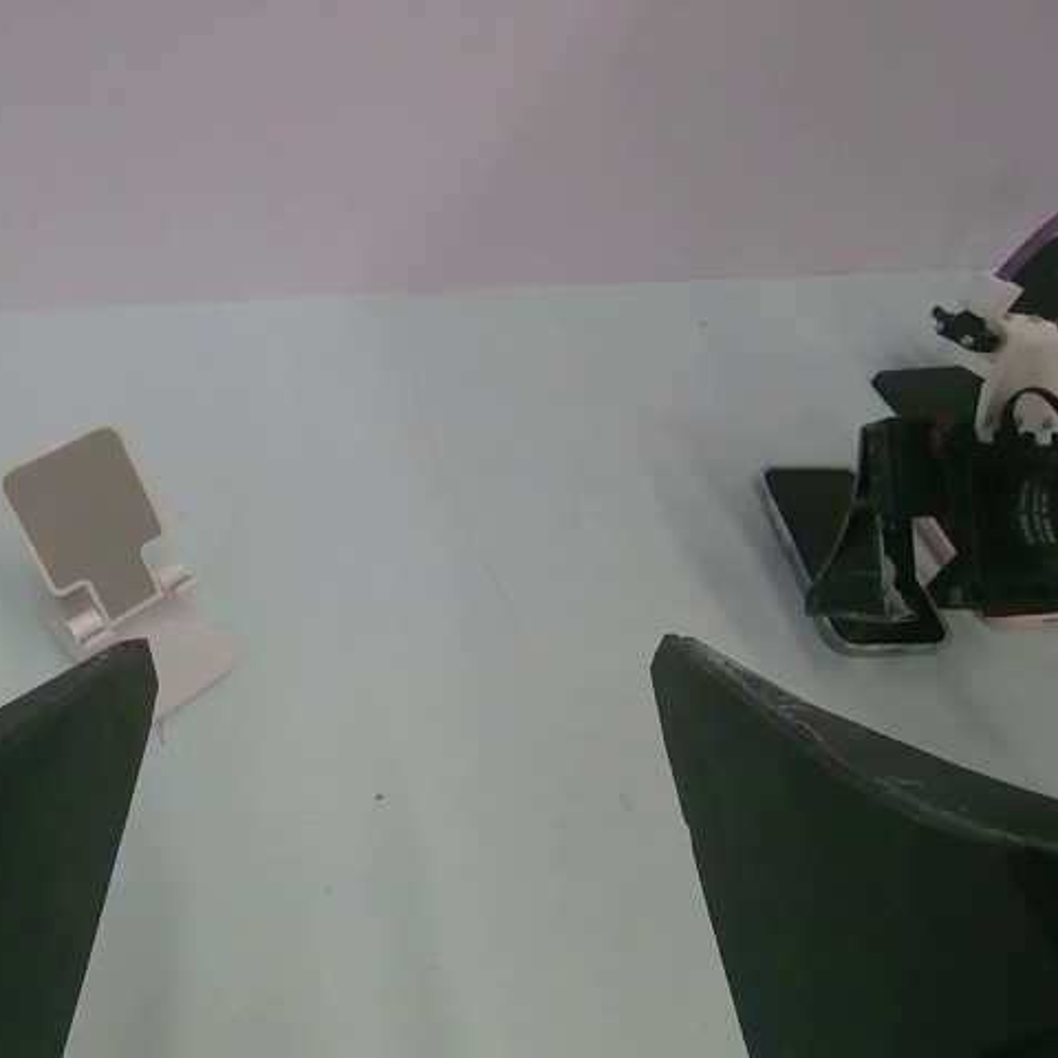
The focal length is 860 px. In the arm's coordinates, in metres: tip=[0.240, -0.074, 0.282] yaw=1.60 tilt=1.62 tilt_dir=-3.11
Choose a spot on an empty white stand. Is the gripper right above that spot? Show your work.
Empty white stand: pixel (100, 541)
Where the gripper would land: (378, 1030)
Gap right in the picture ≈ -0.143 m
Gap up in the picture ≈ 0.195 m
Picture right, in the arm's axes = (cos(yaw), sin(yaw)) = (cos(1.60), sin(1.60)) = (-0.029, 1.000)
Picture up, in the arm's axes = (-sin(yaw), cos(yaw)) = (-1.000, -0.029)
Move = gap right × picture right + gap up × picture up = -0.143 × (-0.029, 1.000) + 0.195 × (-1.000, -0.029) = (-0.191, -0.149) m
New position = tip + move = (0.240, -0.074) + (-0.191, -0.149) = (0.049, -0.223) m
Length of the move = √((-0.191)² + (-0.149)²) = 0.242 m
Lined up (within 0.02 m)? 0.242 ≥ 0.02, so no
